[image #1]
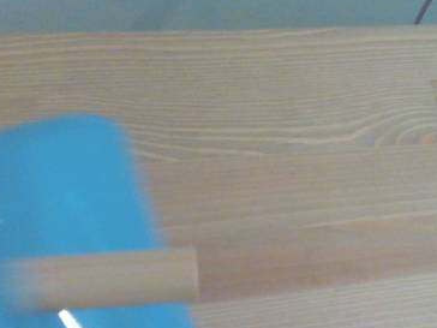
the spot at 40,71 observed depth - 41.7 centimetres
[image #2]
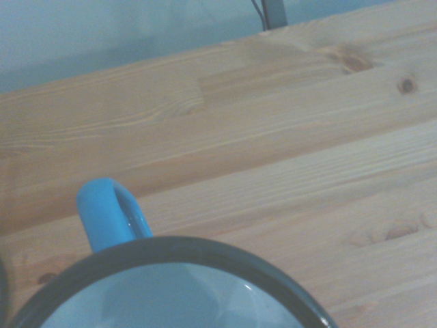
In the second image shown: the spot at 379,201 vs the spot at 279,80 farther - The spot at 279,80
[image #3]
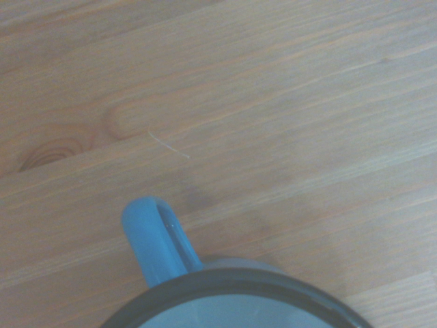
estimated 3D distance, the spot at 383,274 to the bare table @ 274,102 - 8.8 centimetres
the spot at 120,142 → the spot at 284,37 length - 8.9 centimetres
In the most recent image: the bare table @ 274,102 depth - 18.6 centimetres
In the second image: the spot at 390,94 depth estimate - 46.6 centimetres
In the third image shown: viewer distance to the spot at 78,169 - 18.6 centimetres
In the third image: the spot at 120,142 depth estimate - 18.6 centimetres
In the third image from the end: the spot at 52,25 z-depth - 88.0 centimetres
